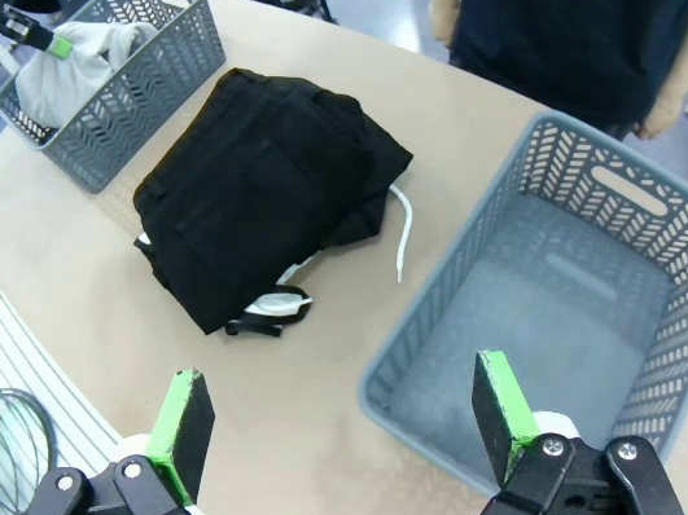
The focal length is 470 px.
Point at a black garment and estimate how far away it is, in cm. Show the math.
Position in the image: (280, 174)
Edge pixels: (167, 287), (354, 100)
Apparent size = √((354 − 167)² + (287 − 100)²) = 264 px
Real size ≈ 25.9 cm
Depth = focal length × real size ÷ apparent size = 470 × 25.9 ÷ 264 = 46.1 cm
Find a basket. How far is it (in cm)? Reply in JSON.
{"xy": [588, 268], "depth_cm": 44.8}
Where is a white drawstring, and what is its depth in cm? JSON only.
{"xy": [395, 190], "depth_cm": 51.1}
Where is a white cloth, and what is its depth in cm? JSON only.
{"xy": [56, 87], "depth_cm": 49.0}
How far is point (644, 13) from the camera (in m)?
0.473
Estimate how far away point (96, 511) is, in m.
0.075
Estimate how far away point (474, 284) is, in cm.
45.7
